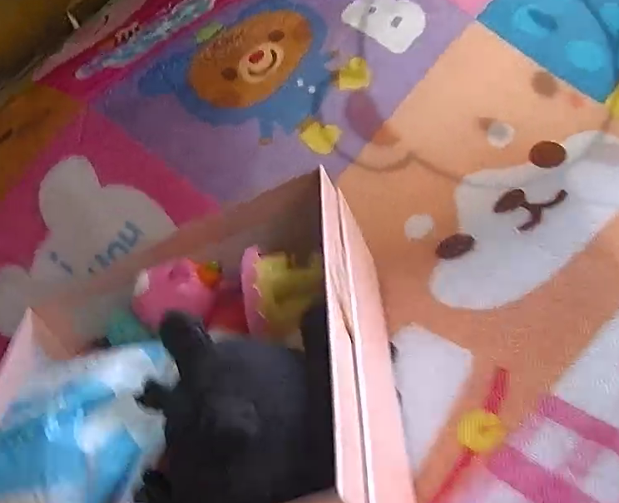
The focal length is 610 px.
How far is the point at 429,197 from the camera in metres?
0.369

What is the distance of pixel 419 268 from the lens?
12.98 inches

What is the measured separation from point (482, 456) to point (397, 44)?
0.269 metres

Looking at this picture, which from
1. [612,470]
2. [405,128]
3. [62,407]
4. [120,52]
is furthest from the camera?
[120,52]

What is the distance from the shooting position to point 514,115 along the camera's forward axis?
0.370 metres

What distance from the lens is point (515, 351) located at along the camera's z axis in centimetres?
25.2

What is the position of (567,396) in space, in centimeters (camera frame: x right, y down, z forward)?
(10.0, 5.4, 22.0)

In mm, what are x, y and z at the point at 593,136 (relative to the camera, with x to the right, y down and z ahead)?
(171, -76, 349)

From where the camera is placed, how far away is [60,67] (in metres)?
0.600

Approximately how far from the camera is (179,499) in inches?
7.86

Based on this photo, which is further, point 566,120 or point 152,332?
point 566,120

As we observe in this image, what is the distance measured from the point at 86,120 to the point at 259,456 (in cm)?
33.0

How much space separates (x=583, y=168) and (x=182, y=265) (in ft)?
0.755

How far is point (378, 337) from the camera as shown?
268 millimetres

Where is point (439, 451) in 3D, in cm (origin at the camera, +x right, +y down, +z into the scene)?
(5.0, 7.7, 22.7)

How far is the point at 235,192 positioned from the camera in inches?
15.28

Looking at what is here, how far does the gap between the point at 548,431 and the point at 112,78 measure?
1.344 feet

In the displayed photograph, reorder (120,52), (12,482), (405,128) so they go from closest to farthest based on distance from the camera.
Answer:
(12,482)
(405,128)
(120,52)

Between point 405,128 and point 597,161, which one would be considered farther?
point 405,128

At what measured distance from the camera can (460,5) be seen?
15.13 inches

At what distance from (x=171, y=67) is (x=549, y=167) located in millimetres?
262

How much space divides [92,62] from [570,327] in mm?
485

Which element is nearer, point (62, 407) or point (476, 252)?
point (62, 407)
